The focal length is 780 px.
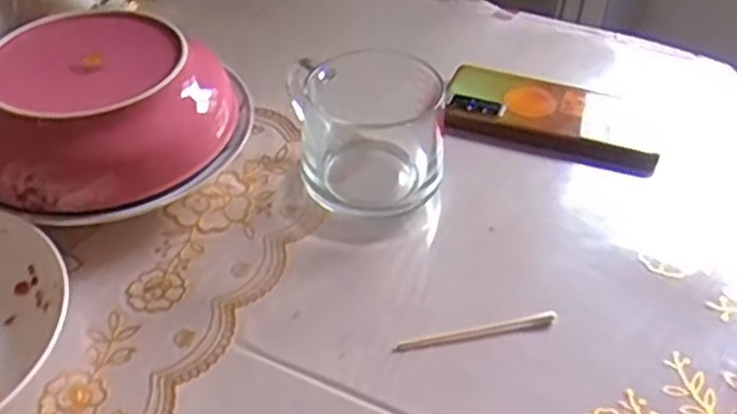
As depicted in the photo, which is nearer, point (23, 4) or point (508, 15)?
point (23, 4)

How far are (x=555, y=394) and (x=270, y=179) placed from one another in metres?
0.239

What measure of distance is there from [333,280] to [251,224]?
0.074 m

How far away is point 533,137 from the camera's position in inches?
22.57

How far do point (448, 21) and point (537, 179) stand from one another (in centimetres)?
23.5

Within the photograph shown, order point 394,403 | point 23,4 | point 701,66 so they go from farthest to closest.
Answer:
point 701,66 > point 23,4 > point 394,403

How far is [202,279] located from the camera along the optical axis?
464 mm

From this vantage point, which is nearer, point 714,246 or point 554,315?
point 554,315

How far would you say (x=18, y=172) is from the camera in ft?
1.513

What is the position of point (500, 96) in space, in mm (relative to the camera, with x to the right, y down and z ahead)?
(102, -86, 601)

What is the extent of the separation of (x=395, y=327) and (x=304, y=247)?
84mm

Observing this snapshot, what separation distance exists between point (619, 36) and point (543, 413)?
1.332ft

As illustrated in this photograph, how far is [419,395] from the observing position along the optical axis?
40.6 centimetres

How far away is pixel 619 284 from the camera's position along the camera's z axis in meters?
0.470

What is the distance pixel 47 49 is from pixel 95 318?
0.186 metres

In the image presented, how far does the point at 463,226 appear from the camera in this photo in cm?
50.9

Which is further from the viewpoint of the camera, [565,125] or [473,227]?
[565,125]

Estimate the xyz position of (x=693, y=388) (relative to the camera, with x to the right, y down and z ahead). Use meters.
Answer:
(0.172, 0.096, 0.417)

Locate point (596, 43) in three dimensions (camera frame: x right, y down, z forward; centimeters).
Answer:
(20.2, -14.5, 68.8)

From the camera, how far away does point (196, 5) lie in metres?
0.771

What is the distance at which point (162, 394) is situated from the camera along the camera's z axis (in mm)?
406

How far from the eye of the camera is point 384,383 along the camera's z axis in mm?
411

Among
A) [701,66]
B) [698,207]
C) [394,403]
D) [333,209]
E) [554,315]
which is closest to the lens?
[394,403]
